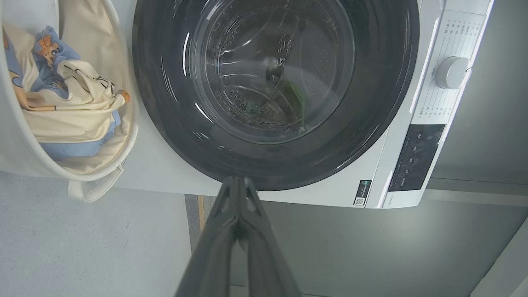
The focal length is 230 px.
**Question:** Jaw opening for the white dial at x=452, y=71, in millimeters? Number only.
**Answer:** 53

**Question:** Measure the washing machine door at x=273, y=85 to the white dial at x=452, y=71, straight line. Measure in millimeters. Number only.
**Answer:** 325

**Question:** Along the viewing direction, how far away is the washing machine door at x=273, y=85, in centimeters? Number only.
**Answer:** 47

